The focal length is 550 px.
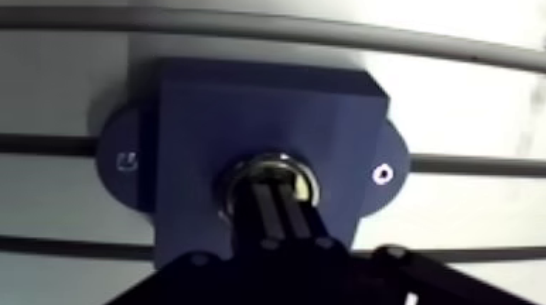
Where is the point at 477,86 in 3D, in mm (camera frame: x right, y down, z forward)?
(83, -26, 208)

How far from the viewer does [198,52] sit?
7.20 inches

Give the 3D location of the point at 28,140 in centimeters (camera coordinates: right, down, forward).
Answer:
(-9.4, -0.5, 19.4)

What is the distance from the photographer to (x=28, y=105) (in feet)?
0.596

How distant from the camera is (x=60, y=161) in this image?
0.641 ft

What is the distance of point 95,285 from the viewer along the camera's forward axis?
0.746ft

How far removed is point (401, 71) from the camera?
0.199m

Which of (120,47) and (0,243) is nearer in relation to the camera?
(120,47)

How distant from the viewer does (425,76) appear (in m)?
0.202

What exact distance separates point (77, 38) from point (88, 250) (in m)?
0.096

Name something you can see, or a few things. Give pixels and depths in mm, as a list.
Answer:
- bearing [231, 177]: 177 mm
- housing [202, 123]: 171 mm

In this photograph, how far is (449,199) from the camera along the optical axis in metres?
0.233

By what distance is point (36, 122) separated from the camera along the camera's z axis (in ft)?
0.607

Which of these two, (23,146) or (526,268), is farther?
(526,268)

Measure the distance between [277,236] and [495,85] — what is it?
12.1 cm

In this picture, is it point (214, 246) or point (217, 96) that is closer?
point (217, 96)

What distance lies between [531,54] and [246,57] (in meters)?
0.123

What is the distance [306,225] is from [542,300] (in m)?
0.210
